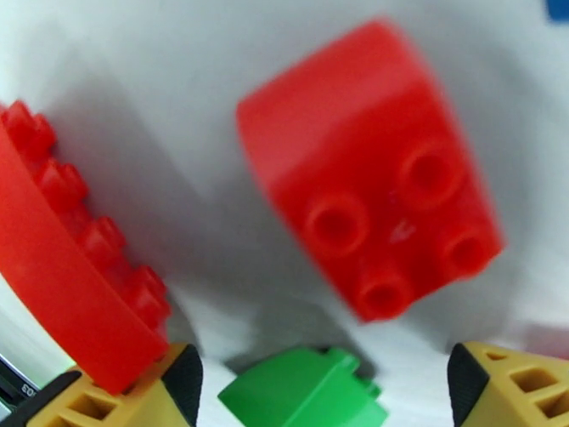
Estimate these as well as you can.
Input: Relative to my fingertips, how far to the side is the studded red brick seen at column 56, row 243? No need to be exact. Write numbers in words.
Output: Left forty-nine millimetres.
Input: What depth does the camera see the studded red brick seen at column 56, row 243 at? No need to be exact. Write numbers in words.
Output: Fifty-two millimetres.
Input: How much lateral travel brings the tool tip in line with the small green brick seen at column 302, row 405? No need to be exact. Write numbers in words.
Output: Left five millimetres.
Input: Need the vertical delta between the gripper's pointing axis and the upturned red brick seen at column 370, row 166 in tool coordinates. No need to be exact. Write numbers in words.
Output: Up sixty-four millimetres.
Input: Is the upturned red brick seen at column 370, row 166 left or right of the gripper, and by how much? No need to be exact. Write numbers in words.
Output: Right seven millimetres.
